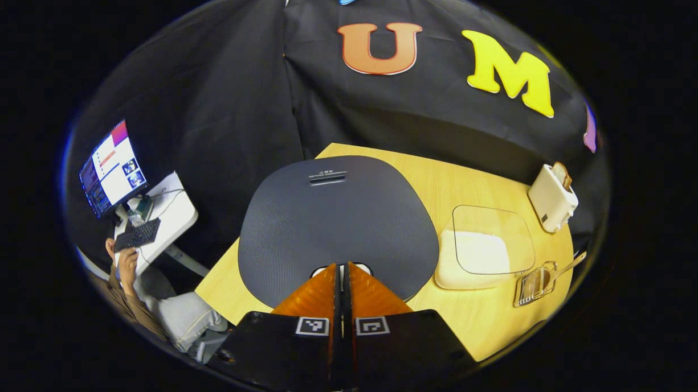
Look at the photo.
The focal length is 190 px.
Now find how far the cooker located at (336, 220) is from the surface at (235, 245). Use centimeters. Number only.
30.5
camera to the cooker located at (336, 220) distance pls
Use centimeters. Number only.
17.6
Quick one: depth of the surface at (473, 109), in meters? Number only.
0.392
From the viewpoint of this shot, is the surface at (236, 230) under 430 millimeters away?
No
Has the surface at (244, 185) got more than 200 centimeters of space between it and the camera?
No
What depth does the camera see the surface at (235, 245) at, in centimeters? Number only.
33.5
